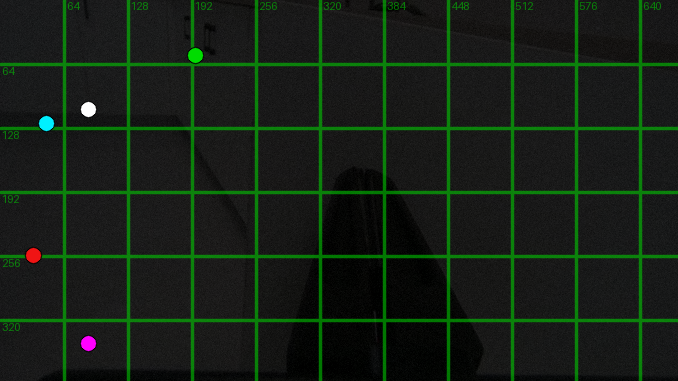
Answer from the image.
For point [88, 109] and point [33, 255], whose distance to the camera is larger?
Point [88, 109].

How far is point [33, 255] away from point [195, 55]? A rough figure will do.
1.0 m.

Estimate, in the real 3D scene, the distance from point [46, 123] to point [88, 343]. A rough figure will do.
1.5 m.

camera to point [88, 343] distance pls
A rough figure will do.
0.8 m.

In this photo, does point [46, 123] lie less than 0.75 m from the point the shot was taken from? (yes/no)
No.

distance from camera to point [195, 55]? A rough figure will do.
1.5 m.

